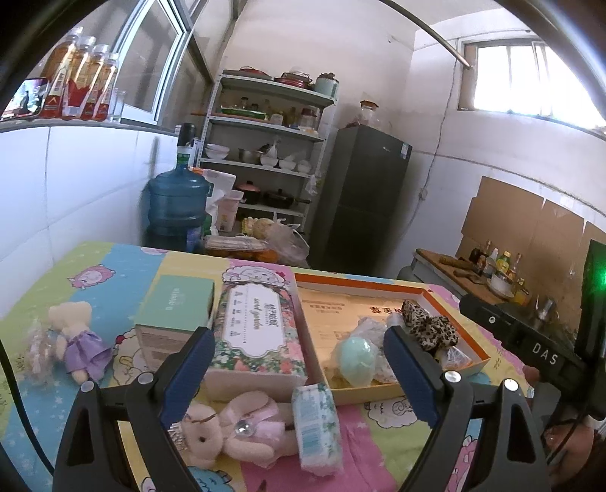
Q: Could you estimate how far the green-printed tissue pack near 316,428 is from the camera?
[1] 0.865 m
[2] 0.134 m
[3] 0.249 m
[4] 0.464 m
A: 2
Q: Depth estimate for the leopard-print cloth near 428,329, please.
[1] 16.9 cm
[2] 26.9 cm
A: 2
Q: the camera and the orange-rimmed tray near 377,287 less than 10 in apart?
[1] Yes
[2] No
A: 2
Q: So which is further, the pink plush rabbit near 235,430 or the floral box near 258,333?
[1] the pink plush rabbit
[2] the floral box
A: 2
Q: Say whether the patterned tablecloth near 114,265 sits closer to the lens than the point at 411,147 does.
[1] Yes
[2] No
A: 1
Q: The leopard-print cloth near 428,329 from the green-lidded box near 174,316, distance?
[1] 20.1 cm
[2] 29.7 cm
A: 2
